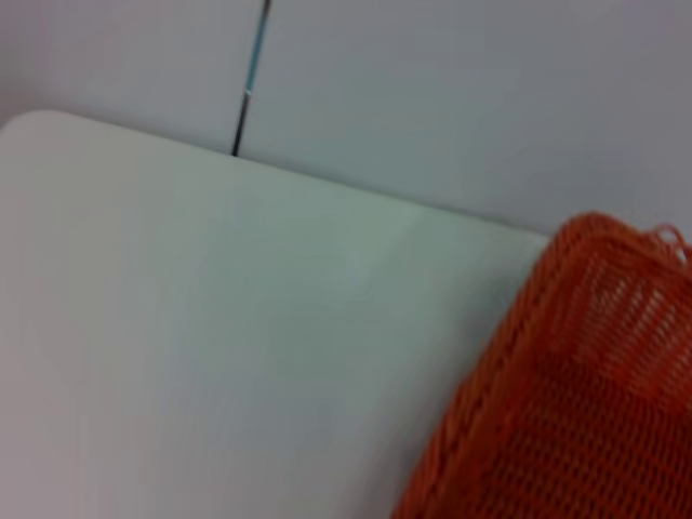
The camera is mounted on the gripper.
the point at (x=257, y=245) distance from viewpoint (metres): 0.444
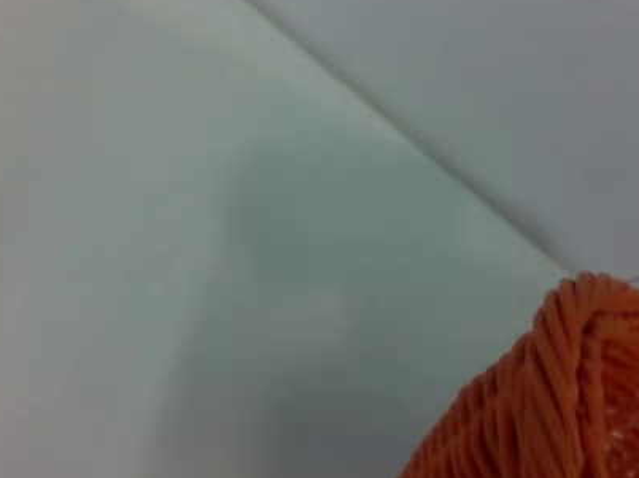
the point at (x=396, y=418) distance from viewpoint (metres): 0.435
